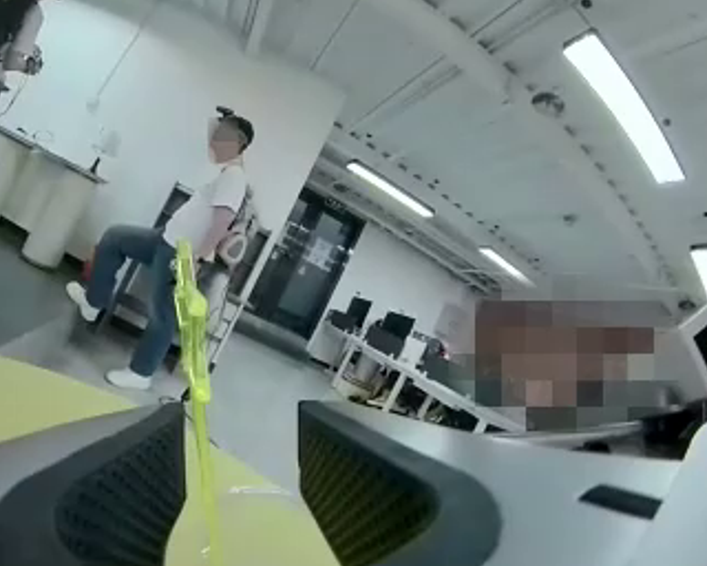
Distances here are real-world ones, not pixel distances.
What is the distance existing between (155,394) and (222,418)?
462mm

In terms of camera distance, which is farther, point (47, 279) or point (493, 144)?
point (493, 144)

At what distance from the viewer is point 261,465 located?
5.465ft

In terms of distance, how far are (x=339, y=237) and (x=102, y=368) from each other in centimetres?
327.4

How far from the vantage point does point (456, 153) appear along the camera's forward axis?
3.09 m

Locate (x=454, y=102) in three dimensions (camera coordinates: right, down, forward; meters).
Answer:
(0.834, -1.340, 2.428)

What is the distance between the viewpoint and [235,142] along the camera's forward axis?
1.60m

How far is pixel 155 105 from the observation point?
6.633ft

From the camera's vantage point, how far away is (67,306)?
131.7cm

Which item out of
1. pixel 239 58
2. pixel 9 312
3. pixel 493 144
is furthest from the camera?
pixel 493 144

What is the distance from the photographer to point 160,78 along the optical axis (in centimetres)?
200.5

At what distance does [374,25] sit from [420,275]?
3.41 metres

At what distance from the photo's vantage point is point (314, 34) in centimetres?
212.2

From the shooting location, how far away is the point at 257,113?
2395 millimetres

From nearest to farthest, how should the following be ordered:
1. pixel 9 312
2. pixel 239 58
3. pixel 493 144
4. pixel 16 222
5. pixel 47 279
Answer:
pixel 9 312 → pixel 47 279 → pixel 16 222 → pixel 239 58 → pixel 493 144

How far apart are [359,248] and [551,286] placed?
9.359 feet

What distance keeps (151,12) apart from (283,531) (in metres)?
3.32

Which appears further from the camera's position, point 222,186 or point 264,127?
point 264,127

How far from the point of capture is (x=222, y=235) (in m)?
1.58

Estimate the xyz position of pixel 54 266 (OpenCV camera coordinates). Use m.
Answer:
(-1.891, -0.064, 1.570)

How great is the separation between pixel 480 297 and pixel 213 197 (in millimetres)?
4571

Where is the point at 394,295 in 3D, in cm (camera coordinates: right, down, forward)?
(55.6, 16.6, 470.2)

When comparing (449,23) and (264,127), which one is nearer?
(449,23)
